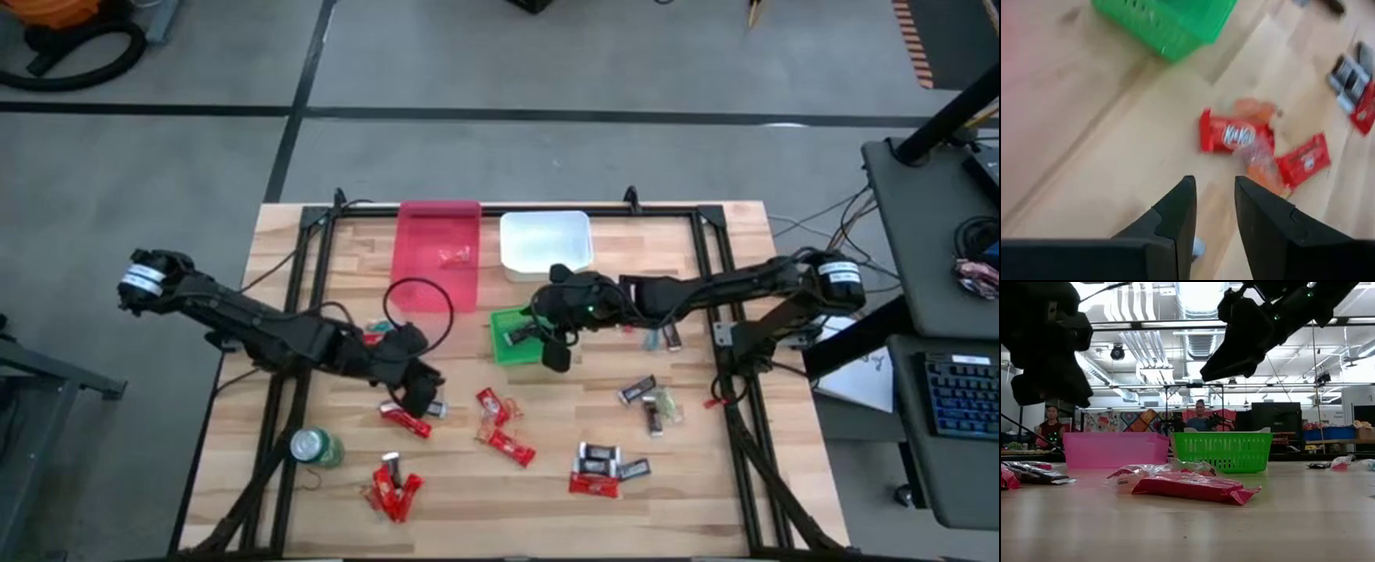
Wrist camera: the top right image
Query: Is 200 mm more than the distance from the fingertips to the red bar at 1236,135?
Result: Yep
